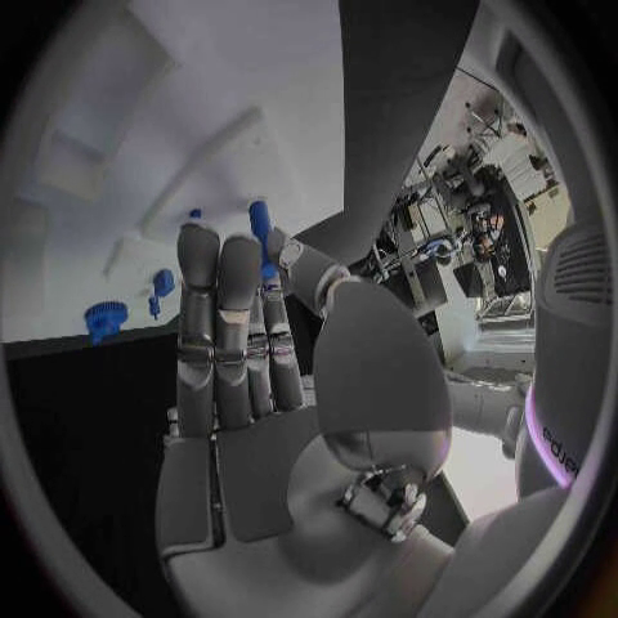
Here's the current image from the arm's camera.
If I'm looking through this camera, how far away is the spot at pixel (157, 220), in inches? Round it. Write numbers in words. -> four inches
If I'm looking through this camera, how far away is the spot at pixel (246, 122), in inches? Round it. Write numbers in words. -> three inches
If I'm looking through this camera, how far away is the spot at pixel (437, 241), in inches? Round it. Write numbers in words. -> forty inches
If I'm looking through this camera, how far away is the spot at pixel (295, 187), in inches? Round it. Write numbers in words. -> six inches
If I'm looking through this camera, how far away is the spot at pixel (380, 157), in inches? Round it. Write numbers in words. -> six inches
If I'm looking through this camera, how far away is the spot at pixel (300, 225), in inches? Round it. Write numbers in words. -> nine inches
Distance from the spot at pixel (437, 241) to the spot at pixel (380, 157), in inches? Round it. Write numbers in words. -> forty-nine inches
Q: distance between the spot at pixel (295, 187) and the spot at pixel (157, 220), in inches? Round it. Write numbers in words. -> five inches
